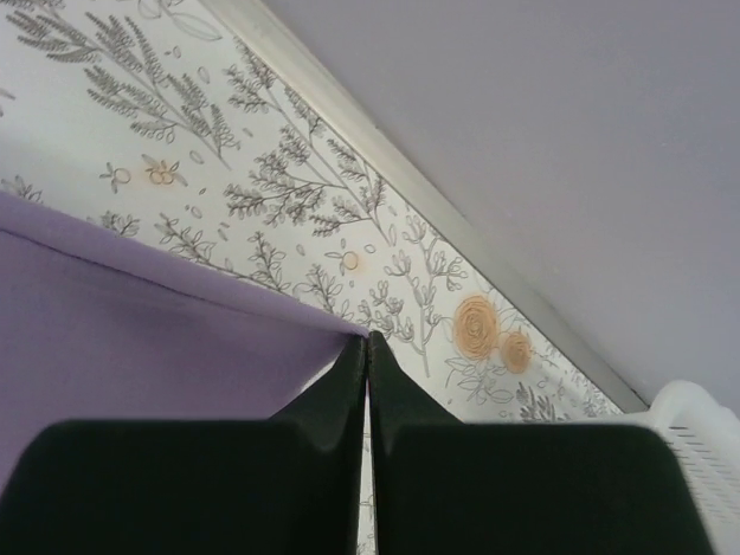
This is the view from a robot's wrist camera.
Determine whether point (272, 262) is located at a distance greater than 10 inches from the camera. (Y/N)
N
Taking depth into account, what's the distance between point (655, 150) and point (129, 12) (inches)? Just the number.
9
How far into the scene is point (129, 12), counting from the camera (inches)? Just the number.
7
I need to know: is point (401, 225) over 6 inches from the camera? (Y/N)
Y
